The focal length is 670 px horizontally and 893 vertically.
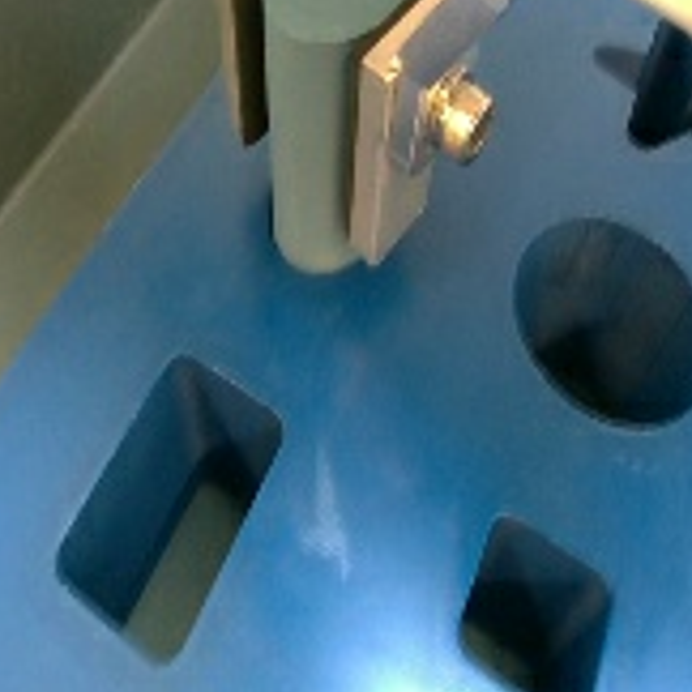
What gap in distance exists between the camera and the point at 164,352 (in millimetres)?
141

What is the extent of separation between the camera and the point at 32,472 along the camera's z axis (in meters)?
0.128

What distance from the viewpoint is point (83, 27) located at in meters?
0.238

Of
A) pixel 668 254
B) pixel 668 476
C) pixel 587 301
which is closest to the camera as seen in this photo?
pixel 668 476

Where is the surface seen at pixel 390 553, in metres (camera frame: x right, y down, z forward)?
(0.008, 0.029, 0.126)

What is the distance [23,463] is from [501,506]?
9.4 centimetres

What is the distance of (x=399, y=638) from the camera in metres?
0.120

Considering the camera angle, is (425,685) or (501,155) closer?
(425,685)

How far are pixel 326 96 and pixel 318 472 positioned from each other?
54 mm

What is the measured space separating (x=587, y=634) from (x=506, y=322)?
49mm

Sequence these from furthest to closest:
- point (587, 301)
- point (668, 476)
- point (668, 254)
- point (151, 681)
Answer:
point (587, 301) → point (668, 254) → point (668, 476) → point (151, 681)

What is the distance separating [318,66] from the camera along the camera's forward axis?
0.375ft

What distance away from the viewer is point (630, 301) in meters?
0.173

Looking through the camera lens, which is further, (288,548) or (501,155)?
(501,155)

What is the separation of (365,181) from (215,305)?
42 mm

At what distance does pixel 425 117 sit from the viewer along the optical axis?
0.115 meters

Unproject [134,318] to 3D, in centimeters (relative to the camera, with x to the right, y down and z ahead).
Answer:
(-4.7, -0.5, 14.4)

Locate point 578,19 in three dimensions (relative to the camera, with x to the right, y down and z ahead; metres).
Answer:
(0.067, -0.071, 0.196)

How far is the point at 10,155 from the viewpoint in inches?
8.63

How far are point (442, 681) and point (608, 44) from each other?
142 mm

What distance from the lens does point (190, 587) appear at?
0.170 metres

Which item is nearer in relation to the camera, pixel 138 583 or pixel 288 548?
pixel 288 548

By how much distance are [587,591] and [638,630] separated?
1.1 cm
